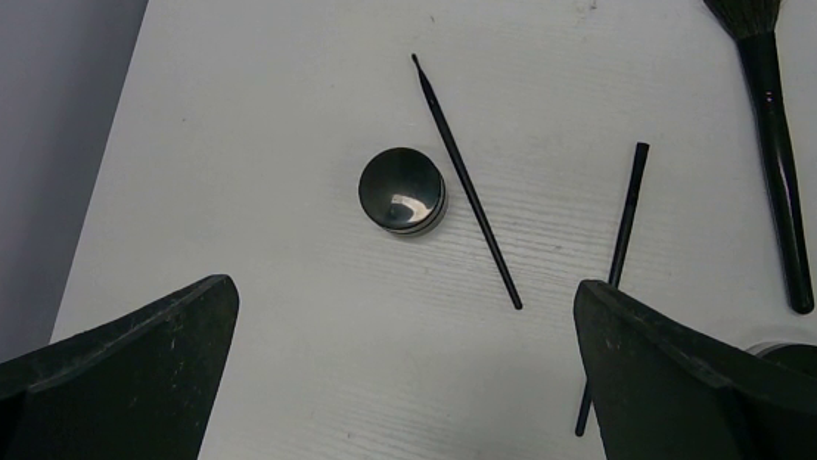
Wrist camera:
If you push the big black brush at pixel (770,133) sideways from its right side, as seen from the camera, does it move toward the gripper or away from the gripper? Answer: toward the gripper
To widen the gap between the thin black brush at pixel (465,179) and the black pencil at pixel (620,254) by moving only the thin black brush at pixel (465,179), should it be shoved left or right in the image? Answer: left
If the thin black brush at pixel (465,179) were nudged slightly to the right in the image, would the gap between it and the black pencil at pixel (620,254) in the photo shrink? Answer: yes
